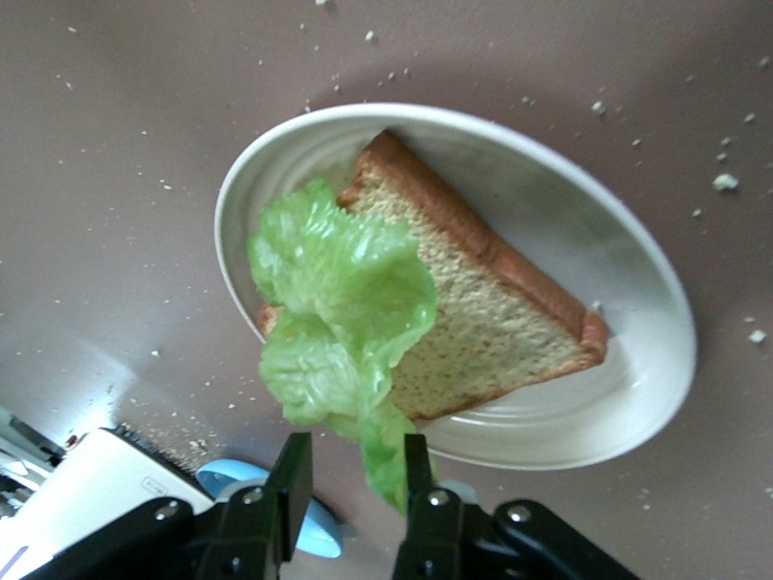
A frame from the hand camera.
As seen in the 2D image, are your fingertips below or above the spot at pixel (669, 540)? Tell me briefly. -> In the 2D image, the fingertips are above the spot at pixel (669, 540).
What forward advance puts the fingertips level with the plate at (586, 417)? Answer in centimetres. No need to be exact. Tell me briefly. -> Approx. 4 cm.
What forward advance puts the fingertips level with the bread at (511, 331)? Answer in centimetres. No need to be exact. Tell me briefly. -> Approx. 2 cm.
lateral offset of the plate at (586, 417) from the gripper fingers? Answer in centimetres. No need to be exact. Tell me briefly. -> Best guess: 10 cm right.
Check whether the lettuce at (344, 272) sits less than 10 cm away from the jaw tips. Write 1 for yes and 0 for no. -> 1
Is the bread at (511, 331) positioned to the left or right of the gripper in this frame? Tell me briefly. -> Right for the bread at (511, 331).
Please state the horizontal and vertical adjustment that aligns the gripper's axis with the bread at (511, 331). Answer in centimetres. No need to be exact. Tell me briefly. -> It's 6 cm right and 4 cm up.
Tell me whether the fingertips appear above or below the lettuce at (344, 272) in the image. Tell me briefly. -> The fingertips appear below the lettuce at (344, 272) in the image.
